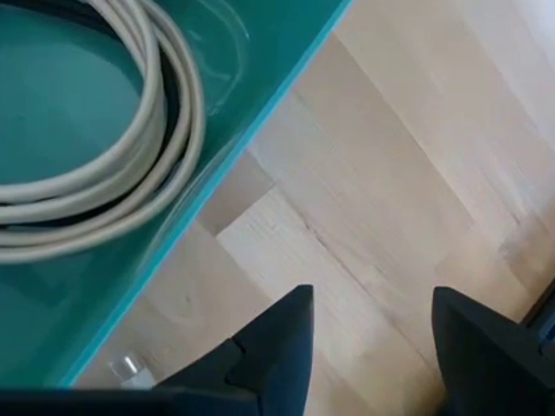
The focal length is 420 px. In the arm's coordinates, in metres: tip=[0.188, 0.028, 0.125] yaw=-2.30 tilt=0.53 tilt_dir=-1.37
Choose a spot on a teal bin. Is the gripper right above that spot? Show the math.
Teal bin: at (31, 90)
Going straight down, the gripper lands at: (274, 277)
Gap right in the image ≈ -0.120 m
Gap up in the image ≈ 0.091 m
Image right, in the arm's axes = (cos(yaw), sin(yaw)) = (cos(-2.30), sin(-2.30)) = (-0.666, -0.746)
Image up, in the arm's axes = (-sin(yaw), cos(yaw)) = (0.746, -0.666)
Move = gap right * image right + gap up * image up = -0.120 * (-0.666, -0.746) + 0.091 * (0.746, -0.666) = (0.148, 0.029) m
Goal = tip + move = (0.188, 0.028) + (0.148, 0.029) = (0.336, 0.057) m
Distance to move = sqrt(0.148^2 + 0.029^2) = 0.151 m
Lined up (within 0.02 m)? 0.151 >= 0.02, so no
